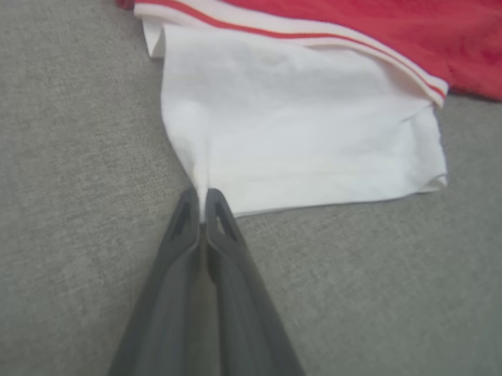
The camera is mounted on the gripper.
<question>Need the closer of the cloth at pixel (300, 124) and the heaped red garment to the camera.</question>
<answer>The cloth, it seems.</answer>
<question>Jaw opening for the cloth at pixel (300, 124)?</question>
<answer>Probably around 6.6 cm.</answer>
